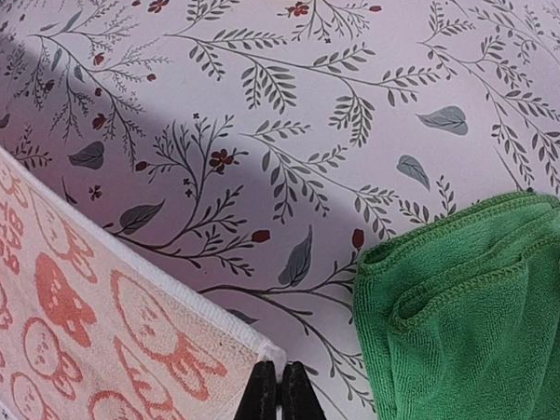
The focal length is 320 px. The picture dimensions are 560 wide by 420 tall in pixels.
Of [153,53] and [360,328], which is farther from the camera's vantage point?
[153,53]

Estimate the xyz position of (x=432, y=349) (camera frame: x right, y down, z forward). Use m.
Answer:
(0.071, 0.064, 0.126)

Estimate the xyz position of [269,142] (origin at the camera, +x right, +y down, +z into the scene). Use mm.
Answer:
(-6, -37, 171)

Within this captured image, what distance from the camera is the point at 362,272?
0.137 meters

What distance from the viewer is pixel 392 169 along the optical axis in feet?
0.531

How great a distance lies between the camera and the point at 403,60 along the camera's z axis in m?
0.169

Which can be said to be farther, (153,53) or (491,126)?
(153,53)

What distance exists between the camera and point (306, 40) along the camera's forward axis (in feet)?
0.579

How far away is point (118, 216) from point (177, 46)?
0.118 m

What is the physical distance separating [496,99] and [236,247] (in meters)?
0.182

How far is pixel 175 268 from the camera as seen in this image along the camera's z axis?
168 millimetres

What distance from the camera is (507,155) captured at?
0.155 metres

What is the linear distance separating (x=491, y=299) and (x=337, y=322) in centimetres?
8.0

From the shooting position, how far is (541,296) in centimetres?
12.3

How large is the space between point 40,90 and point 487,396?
1.208ft

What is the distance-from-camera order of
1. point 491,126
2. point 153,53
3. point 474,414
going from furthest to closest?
point 153,53 → point 491,126 → point 474,414

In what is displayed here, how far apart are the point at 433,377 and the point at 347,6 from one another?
223mm

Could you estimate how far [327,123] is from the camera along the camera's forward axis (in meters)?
0.169

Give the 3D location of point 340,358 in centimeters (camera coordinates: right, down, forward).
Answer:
(3.2, 7.8, 15.3)

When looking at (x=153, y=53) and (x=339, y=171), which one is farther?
(x=153, y=53)

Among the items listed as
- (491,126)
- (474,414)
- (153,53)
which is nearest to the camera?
(474,414)

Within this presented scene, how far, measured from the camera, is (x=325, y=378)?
0.500ft

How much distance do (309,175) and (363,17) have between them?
11.3cm
